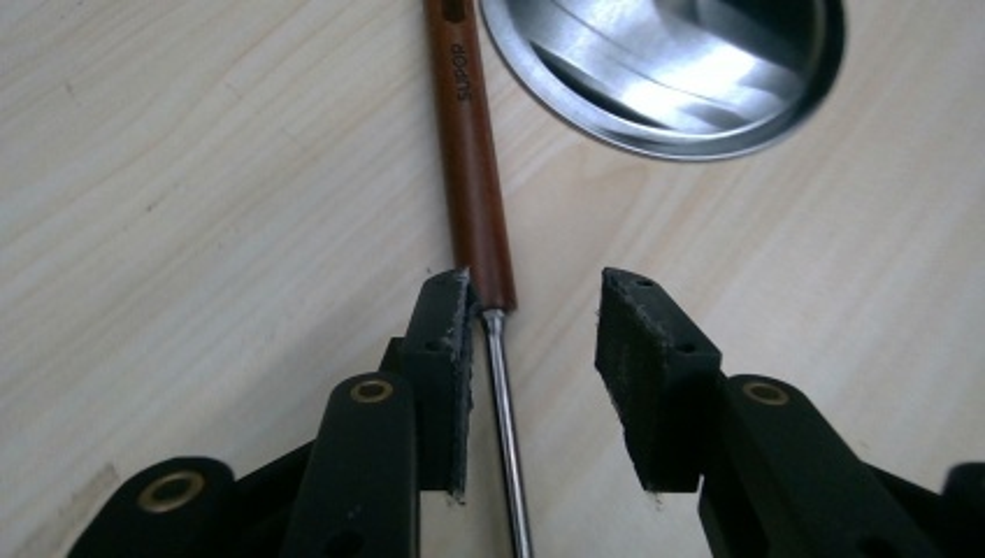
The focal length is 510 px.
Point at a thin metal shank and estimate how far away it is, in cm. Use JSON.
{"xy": [493, 317], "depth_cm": 15.6}
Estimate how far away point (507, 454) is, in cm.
14.9
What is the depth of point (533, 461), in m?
0.152
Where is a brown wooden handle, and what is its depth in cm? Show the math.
Pixel: (479, 242)
Opposite edges: (445, 159), (493, 152)
Apparent size = sqrt((493 - 445)**2 + (159 - 152)**2) = 49 px
Real size ~ 1.6 cm
Distance = focal length * real size / apparent size = 510 * 1.6 / 49 = 16.7 cm
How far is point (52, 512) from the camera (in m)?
0.139
